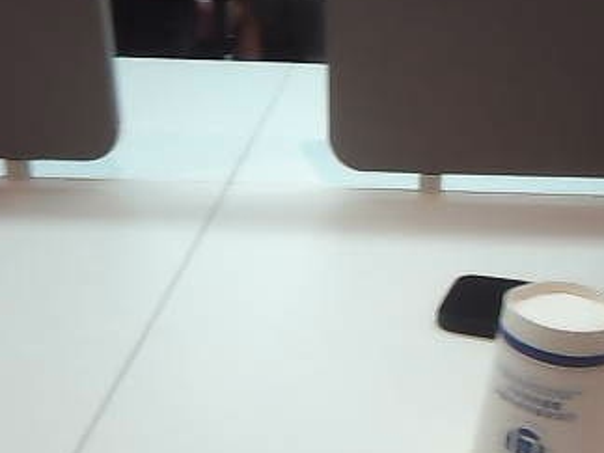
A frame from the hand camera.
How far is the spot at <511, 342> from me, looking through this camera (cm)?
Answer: 34.4 cm, roughly.
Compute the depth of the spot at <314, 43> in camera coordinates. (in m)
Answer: Its depth is about 4.013 m.
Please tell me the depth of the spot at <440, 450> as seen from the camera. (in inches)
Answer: Estimated at 16.6 in.
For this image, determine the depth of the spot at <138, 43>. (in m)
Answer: The camera is 3.318 m from the spot at <138, 43>.
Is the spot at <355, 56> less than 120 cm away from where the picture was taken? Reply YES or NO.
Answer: YES
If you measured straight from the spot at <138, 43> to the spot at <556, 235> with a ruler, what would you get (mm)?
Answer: Straight line: 2819 mm.
